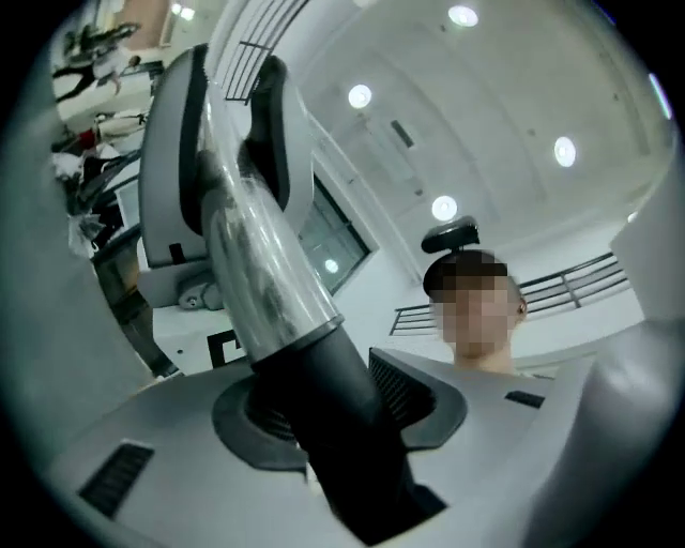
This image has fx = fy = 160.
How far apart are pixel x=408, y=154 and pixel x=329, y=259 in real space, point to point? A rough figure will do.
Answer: 3.1 meters
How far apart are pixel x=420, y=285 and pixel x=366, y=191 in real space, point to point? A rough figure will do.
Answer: 2.7 meters
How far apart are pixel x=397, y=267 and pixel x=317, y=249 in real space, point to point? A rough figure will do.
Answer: 2.2 meters
